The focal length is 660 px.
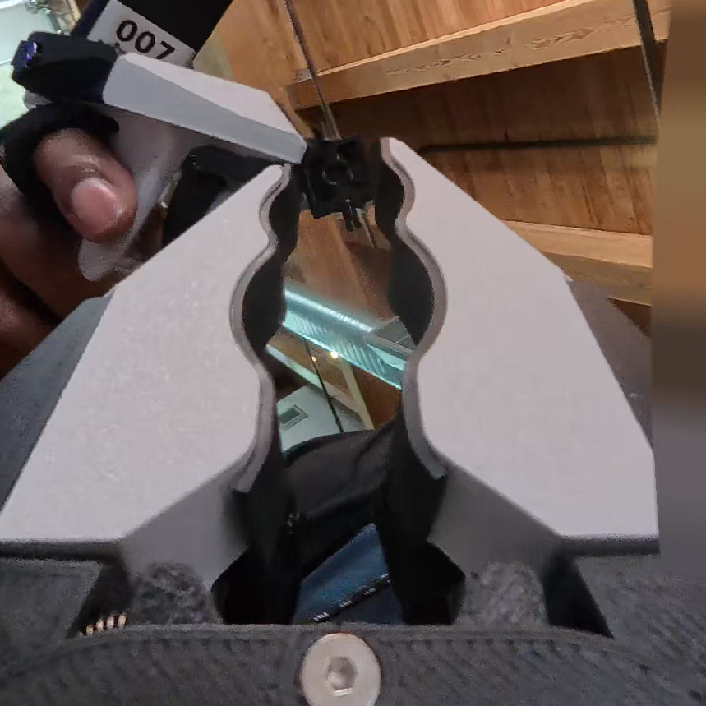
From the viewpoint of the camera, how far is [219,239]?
0.339ft

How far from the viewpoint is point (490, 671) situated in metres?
0.056

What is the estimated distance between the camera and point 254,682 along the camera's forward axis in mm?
56

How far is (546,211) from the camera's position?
151.82 inches

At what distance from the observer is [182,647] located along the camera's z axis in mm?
57
